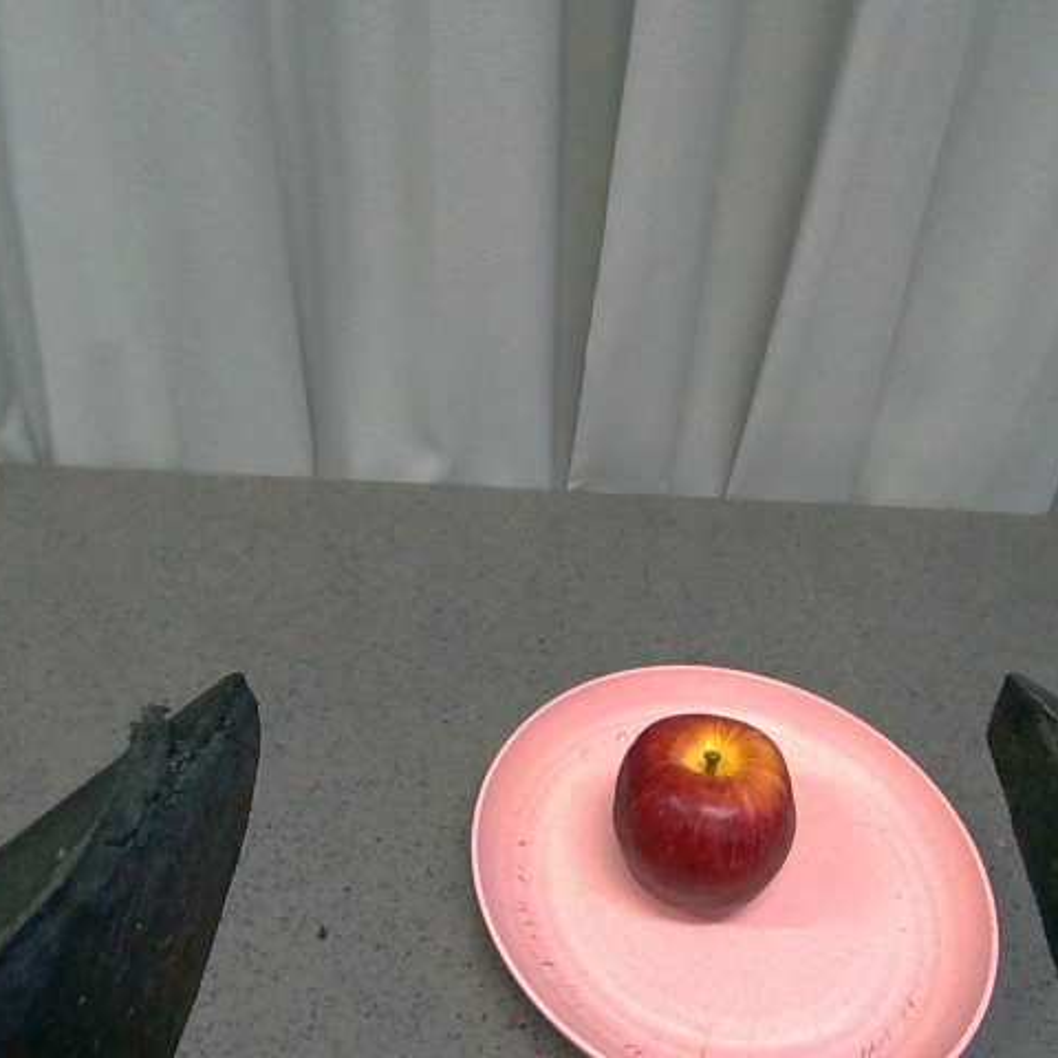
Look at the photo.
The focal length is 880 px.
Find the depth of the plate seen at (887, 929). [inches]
Looks like 15.0 inches.
